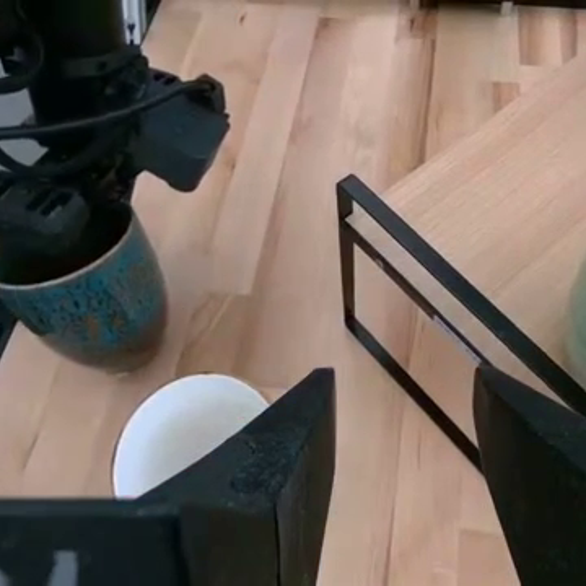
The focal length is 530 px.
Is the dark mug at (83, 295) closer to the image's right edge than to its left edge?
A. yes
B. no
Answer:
B.
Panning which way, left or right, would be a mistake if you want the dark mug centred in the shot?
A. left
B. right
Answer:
B.
